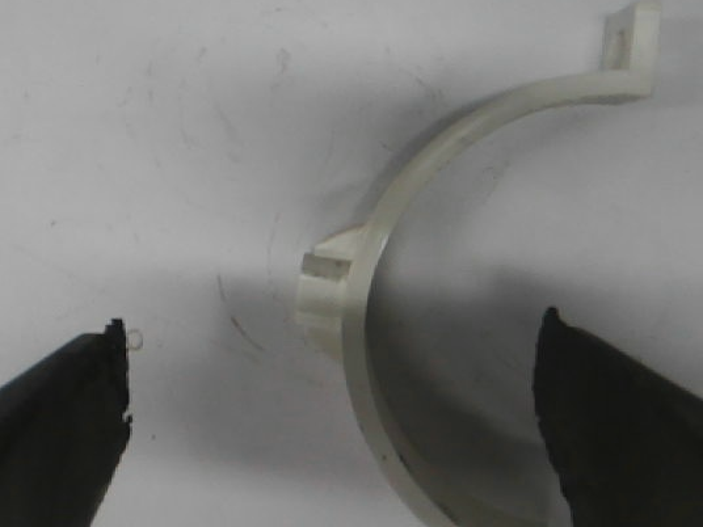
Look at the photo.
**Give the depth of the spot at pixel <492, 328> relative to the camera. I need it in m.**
about 0.176 metres

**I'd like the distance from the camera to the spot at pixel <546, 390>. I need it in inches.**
about 4.6 inches

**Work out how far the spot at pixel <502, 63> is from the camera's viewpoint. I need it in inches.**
about 6.5 inches

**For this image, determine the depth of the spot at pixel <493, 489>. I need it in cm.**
about 18.2 centimetres

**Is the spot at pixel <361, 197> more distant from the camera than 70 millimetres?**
yep

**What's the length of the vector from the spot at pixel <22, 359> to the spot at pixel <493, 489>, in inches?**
about 5.4 inches

